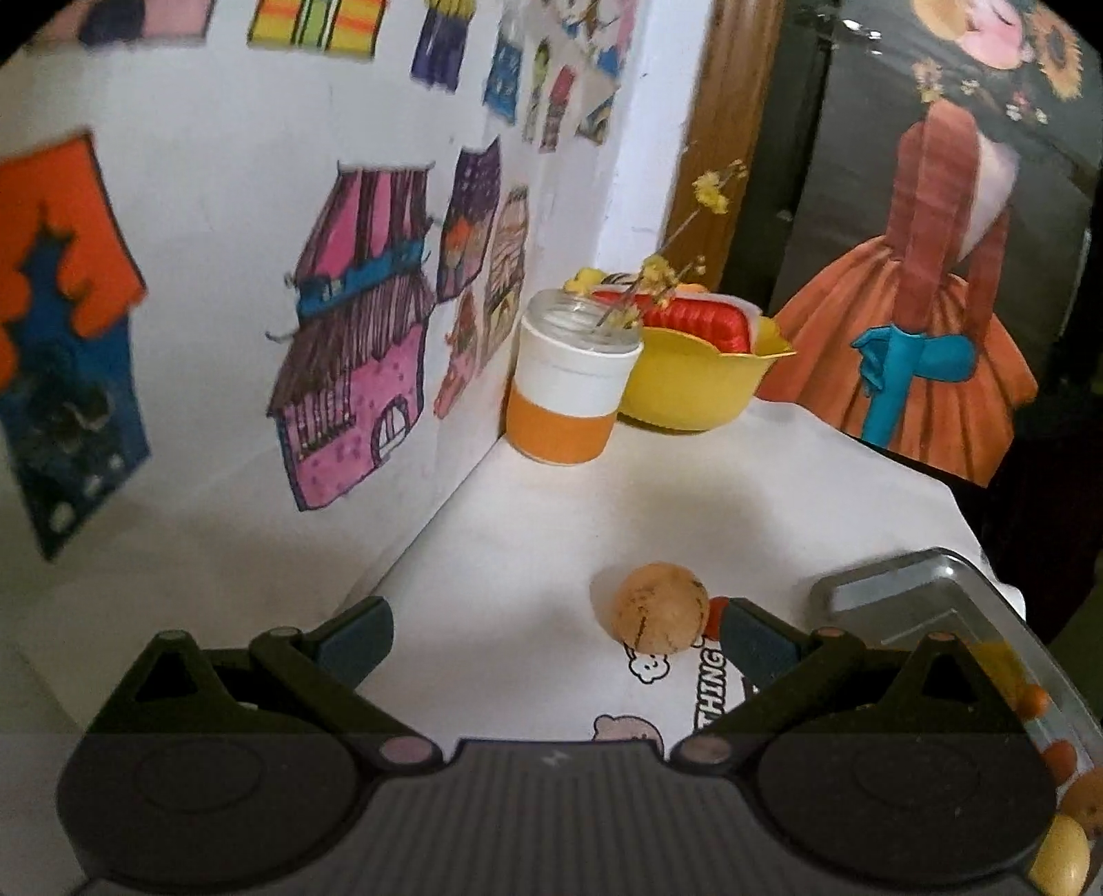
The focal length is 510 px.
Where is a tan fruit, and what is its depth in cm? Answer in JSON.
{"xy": [661, 615], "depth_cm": 22.2}
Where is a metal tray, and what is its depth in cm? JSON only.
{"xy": [916, 593], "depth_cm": 30.5}
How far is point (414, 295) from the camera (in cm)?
16.8
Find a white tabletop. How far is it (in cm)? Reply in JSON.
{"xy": [690, 483], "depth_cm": 38.2}
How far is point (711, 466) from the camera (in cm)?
41.1
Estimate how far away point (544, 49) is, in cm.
20.2
